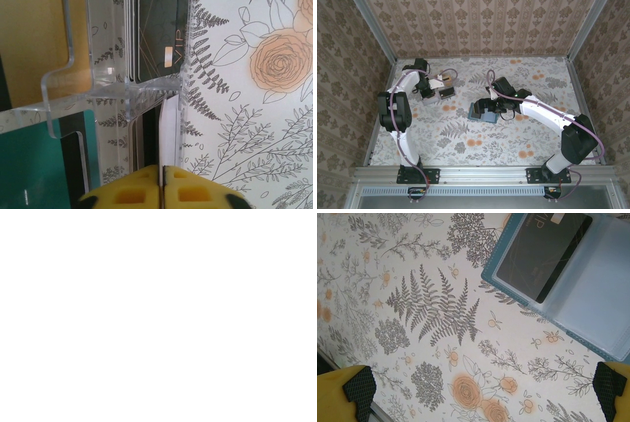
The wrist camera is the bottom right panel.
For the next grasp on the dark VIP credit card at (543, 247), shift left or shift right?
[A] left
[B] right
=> [B]
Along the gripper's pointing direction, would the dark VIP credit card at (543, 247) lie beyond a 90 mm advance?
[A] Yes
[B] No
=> [A]
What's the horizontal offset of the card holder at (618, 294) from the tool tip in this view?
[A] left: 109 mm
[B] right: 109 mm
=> [B]
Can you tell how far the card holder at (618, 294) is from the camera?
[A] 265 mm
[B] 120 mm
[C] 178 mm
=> [C]
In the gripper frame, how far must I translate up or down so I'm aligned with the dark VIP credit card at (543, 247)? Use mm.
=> up: 18 mm
